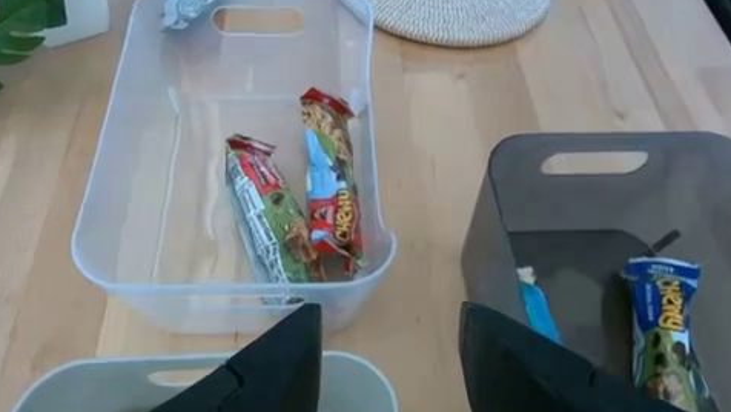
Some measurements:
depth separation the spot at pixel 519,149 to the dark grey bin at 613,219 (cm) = 6
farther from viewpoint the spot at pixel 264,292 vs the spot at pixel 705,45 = spot at pixel 705,45
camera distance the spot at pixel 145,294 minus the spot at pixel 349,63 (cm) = -17
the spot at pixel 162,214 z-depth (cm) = 30
